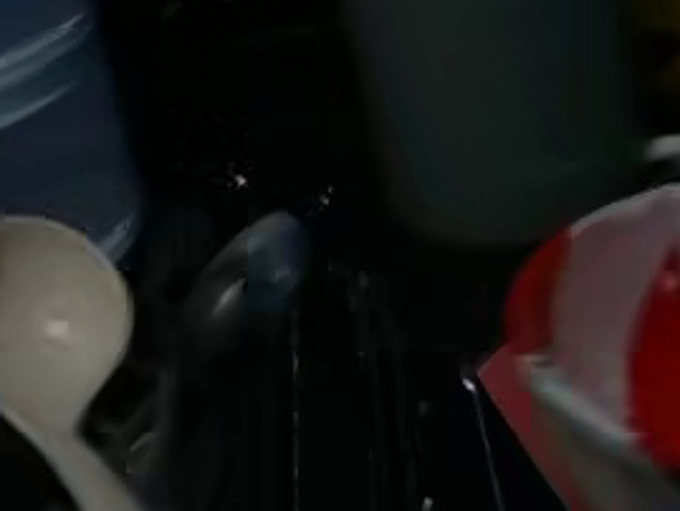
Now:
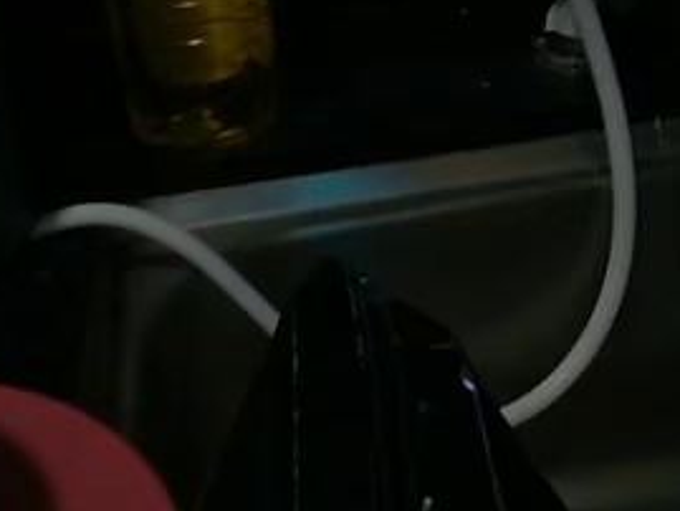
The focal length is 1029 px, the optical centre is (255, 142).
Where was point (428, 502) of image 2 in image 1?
on the gripper
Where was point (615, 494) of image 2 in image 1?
out of view
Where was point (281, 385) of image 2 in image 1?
on the gripper
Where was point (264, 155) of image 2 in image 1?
out of view
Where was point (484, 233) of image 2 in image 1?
out of view
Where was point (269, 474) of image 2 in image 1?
on the gripper
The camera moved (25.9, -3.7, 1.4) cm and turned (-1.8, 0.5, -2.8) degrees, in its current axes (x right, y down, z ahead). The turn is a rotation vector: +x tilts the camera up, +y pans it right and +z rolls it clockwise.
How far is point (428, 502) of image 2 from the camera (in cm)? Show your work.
In image 1: it moves with the camera, so can't triangulate
Depth ~ 7.4 cm
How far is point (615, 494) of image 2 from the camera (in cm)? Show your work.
In image 1: out of view, so can't triangulate
Depth ~ 54.0 cm
